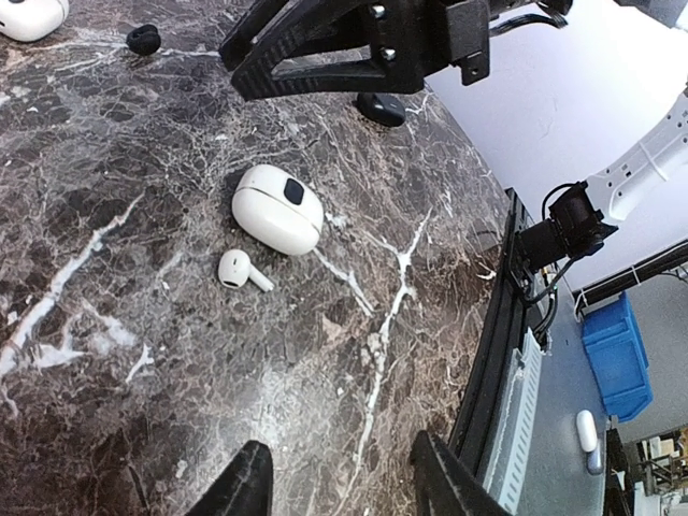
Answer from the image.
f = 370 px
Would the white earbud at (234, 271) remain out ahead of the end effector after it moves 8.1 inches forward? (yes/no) no
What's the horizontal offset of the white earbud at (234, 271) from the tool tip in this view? left 0.050 metres
